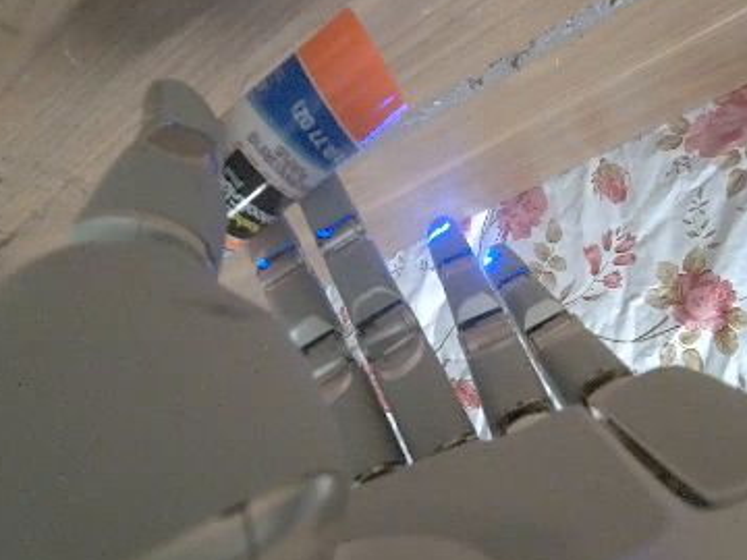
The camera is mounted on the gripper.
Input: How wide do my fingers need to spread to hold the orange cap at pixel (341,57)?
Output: 1.6 cm
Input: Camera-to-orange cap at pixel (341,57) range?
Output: 11.5 cm
